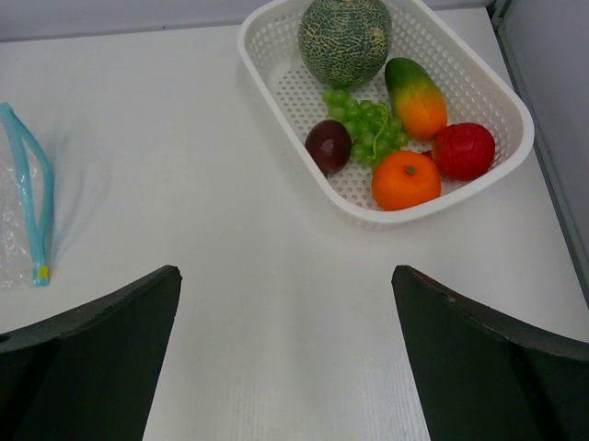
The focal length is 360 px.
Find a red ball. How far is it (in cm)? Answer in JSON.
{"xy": [463, 152], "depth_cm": 39.2}
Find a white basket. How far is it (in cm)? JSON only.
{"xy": [479, 96], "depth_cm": 42.0}
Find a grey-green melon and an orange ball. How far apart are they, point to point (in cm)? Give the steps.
Grey-green melon: pixel (344, 34), depth ≈ 43.0 cm
Orange ball: pixel (406, 178), depth ≈ 38.5 cm
Offset in the image plane ≈ 18.9 cm
Depth offset = 43.0 − 38.5 = 4.5 cm
Distance = √(offset in the image plane² + depth offset²) = √(18.9² + 4.5²) = 19.4 cm
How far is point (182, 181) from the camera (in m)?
0.47
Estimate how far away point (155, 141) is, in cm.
50.3
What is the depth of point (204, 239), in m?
0.44
